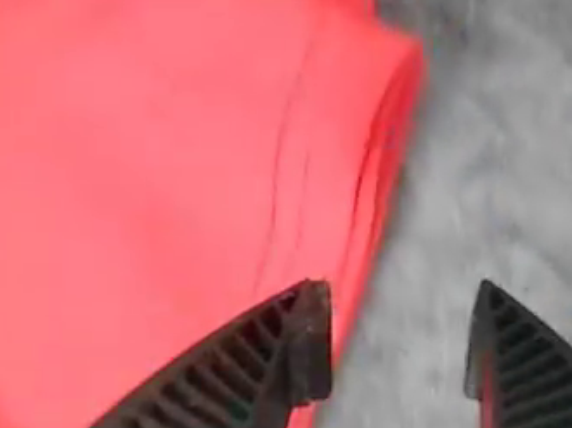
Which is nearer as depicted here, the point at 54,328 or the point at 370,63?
the point at 370,63

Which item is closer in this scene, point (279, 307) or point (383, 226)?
point (279, 307)

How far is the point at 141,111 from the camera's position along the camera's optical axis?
195mm

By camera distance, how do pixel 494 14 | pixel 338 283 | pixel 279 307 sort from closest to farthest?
pixel 279 307 < pixel 494 14 < pixel 338 283

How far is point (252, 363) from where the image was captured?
0.380ft

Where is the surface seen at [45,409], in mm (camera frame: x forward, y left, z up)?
(223, 64, -52)

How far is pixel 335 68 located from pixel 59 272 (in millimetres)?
89

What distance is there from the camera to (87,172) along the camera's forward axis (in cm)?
20.2

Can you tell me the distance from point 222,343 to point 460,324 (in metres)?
0.100

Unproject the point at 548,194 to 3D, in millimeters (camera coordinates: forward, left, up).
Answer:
(188, -65, 5)

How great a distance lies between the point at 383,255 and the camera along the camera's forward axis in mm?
198

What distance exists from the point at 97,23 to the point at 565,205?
0.122 m

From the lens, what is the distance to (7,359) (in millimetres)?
220

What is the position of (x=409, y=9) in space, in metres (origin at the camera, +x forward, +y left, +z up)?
(0.180, -0.029, 0.048)

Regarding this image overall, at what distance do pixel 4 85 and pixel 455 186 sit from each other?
11.2cm

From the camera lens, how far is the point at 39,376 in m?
0.221

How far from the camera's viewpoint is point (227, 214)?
0.657ft

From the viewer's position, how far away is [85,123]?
0.198m

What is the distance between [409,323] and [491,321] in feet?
0.278

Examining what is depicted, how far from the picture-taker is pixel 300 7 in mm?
183

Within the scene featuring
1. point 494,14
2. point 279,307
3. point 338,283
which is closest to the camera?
point 279,307

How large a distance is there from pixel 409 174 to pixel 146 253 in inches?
2.77

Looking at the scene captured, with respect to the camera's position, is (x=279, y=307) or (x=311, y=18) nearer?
(x=279, y=307)
